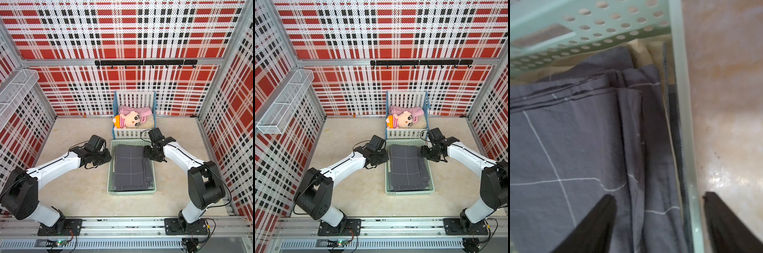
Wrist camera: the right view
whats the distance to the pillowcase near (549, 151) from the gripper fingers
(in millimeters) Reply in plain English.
Looks like 105 millimeters.
